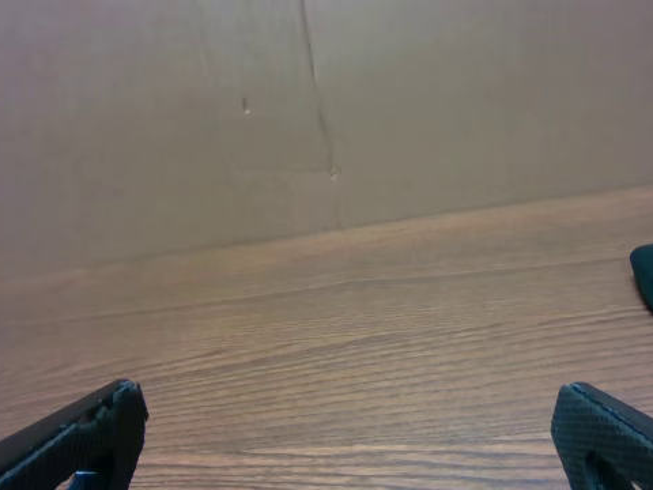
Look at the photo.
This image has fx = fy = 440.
### The spot at pixel (x=449, y=443) further away than the spot at pixel (x=587, y=229)? True or false?
False

### Give the depth of the spot at pixel (x=106, y=452) relative to the camera.
8.4 centimeters

### Guess how far the spot at pixel (x=499, y=262) is from the lens.
47.7 centimeters

### What's the spatial distance between the spot at pixel (x=449, y=443) and the spot at pixel (x=240, y=213)?
47.4 centimeters

### Estimate the camera's range to the spot at pixel (x=561, y=23).
50.4 centimeters

### Can you tell how far the spot at pixel (x=240, y=213) is from the camera?
67.4 centimeters

